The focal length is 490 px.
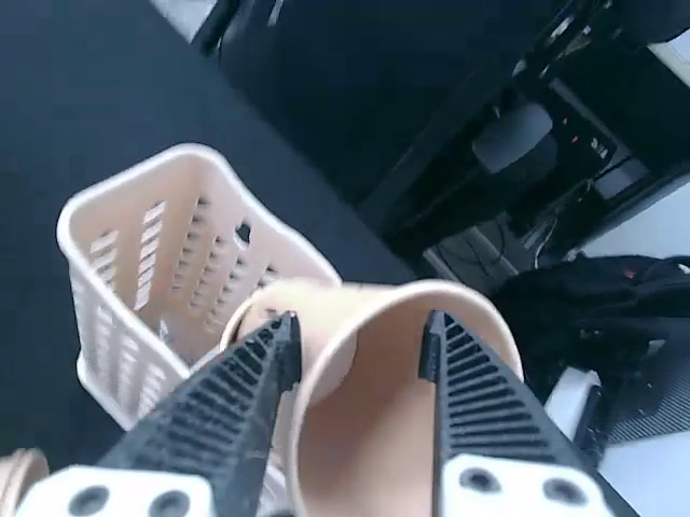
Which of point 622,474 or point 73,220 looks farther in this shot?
point 622,474

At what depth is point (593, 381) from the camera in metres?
1.02

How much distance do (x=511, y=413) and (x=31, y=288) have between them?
30.6 cm

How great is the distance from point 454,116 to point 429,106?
0.04 m

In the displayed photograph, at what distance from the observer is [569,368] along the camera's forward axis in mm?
1075

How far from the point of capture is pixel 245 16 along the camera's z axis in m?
0.71

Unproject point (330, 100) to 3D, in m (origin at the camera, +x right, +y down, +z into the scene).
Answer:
(-0.013, -0.220, 0.707)

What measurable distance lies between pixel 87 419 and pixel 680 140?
1271 mm

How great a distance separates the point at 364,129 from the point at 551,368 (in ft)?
2.52

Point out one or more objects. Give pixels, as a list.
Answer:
- paper cup (377, 430)

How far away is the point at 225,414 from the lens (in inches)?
3.72

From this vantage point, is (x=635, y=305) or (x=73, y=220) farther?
(x=635, y=305)

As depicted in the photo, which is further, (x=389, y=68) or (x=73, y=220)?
(x=389, y=68)

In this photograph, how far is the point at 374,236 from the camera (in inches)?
16.88

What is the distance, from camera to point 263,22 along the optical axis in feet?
2.28

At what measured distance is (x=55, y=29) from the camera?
1.314 feet

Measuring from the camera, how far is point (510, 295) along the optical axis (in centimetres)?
128.5

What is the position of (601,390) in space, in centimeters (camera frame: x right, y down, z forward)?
(54.3, 28.6, 101.9)
